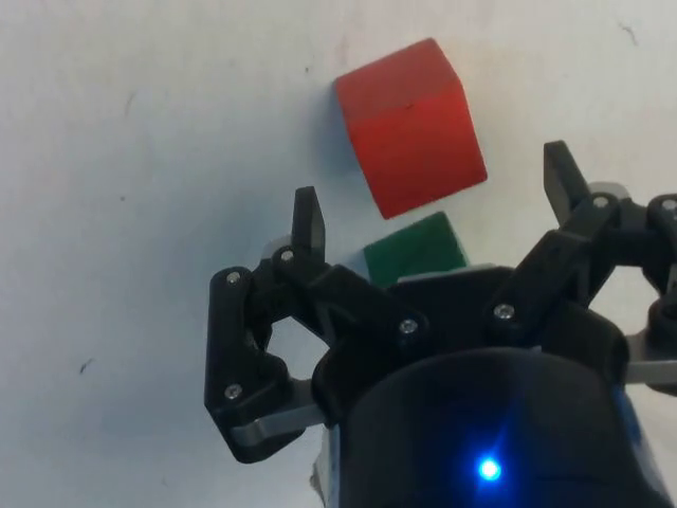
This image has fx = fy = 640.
sensor-to-red block at pixel [410, 127] distance:
255 mm.
the red block at pixel [410, 127] ↔ pixel [661, 78] distance:
140 mm.
camera depth of pixel [639, 90]:
311 mm.
